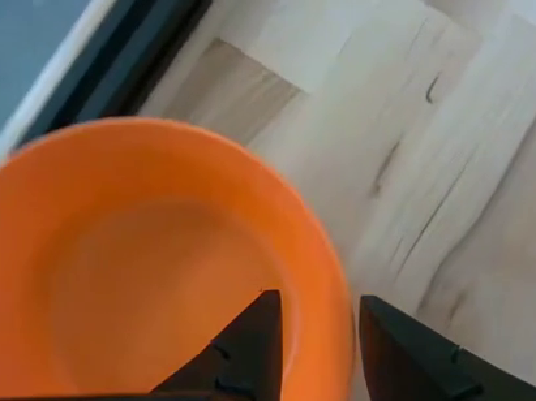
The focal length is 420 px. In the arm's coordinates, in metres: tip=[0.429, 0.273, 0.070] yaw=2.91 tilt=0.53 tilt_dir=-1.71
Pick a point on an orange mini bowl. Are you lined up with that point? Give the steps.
Orange mini bowl: pixel (114, 245)
Going straight down, the gripper lands at: (323, 312)
Error right in the image ≈ -0.077 m
Error up in the image ≈ 0.024 m
Image right, in the arm's axes = (cos(yaw), sin(yaw)) = (cos(2.91), sin(2.91)) = (-0.973, 0.230)
Image up, in the arm's axes = (-sin(yaw), cos(yaw)) = (-0.230, -0.973)
Move = error right × image right + error up × image up = -0.077 × (-0.973, 0.230) + 0.024 × (-0.230, -0.973) = (0.069, -0.041) m
Target = tip + move = (0.429, 0.273) + (0.069, -0.041) = (0.498, 0.232) m
Distance to move = √(0.069² + (-0.041)²) = 0.080 m
Lined up (within 0.02 m)? 0.080 ≥ 0.02, so no
